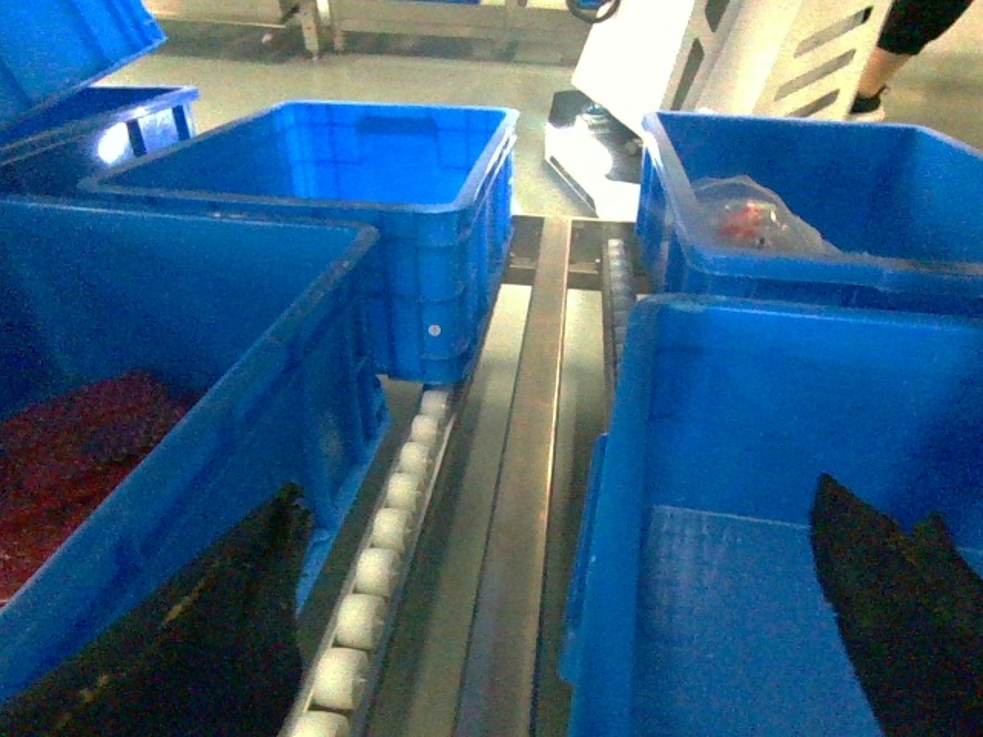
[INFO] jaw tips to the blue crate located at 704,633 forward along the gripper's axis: 15 cm.
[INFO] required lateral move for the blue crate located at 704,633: Right.
